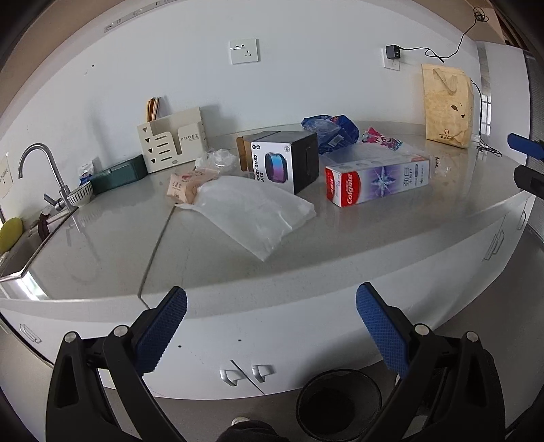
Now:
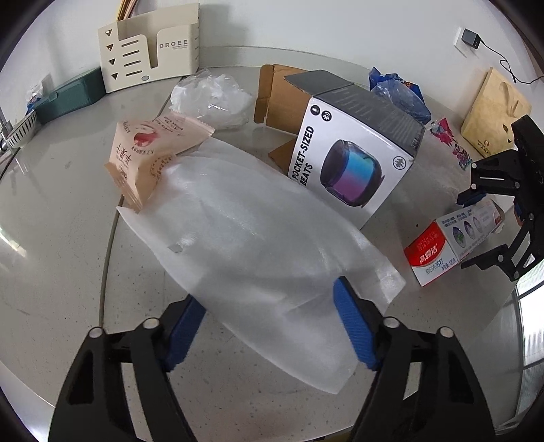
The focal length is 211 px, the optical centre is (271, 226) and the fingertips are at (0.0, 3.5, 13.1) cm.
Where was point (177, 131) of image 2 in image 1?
[202, 174]
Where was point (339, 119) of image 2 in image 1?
[263, 145]
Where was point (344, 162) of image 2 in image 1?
[270, 162]
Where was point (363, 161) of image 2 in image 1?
[276, 158]
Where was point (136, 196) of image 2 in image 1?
[183, 200]
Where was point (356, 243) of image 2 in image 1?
[286, 194]
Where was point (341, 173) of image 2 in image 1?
[272, 169]
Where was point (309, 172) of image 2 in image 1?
[263, 176]
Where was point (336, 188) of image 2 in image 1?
[274, 178]
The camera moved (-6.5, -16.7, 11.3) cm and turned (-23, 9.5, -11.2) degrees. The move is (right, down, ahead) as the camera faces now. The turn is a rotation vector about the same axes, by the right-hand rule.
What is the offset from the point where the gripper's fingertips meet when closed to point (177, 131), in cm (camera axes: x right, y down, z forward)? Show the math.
Same point in image 1: (202, 174)
Lens distortion: significant, but it mostly cancels in the depth
Corrected for the turn = (202, 174) rotated by (23, -9.5, 11.2) degrees = (163, 36)
Parallax in y = 36 − 131 = -95 px
Pixels from centre = 36 − 226 = -190 px
Depth = (focal length × move down − pixels from centre × move ahead) / parallax = (211 × (-16.7) − (-190) × 11.3) / (-95) = (-3523.7 − (-2147)) / (-95) = -1376.7 / (-95) = 14.5 cm
Right of the camera ≈ -7.6 cm
Down from the camera ≈ -7.7 cm
Offset = (right, down, depth) − fingertips = (-7.6, -7.7, 14.5) − (0.0, 3.5, 13.1) = (-7.6, -11.2, 1.4) cm
Would closing now pinch that exact spot? no
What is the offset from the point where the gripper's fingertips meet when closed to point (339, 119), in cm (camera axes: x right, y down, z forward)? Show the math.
Same point in image 1: (263, 145)
Lens distortion: significant, but it mostly cancels in the depth
Corrected for the turn = (263, 145) rotated by (23, -9.5, 11.2) degrees = (251, 16)
Parallax in y = 16 − 119 = -103 px
Pixels from centre = 16 − 226 = -210 px
Depth = (focal length × move down − pixels from centre × move ahead) / parallax = (211 × (-16.7) − (-210) × 11.3) / (-103) = (-3523.7 − (-2373)) / (-103) = -1150.7 / (-103) = 11.2 cm
Right of the camera ≈ 4.2 cm
Down from the camera ≈ -6.5 cm
Offset = (right, down, depth) − fingertips = (4.2, -6.5, 11.2) − (0.0, 3.5, 13.1) = (4.2, -10.0, -1.9) cm
Would closing now pinch that exact spot? no
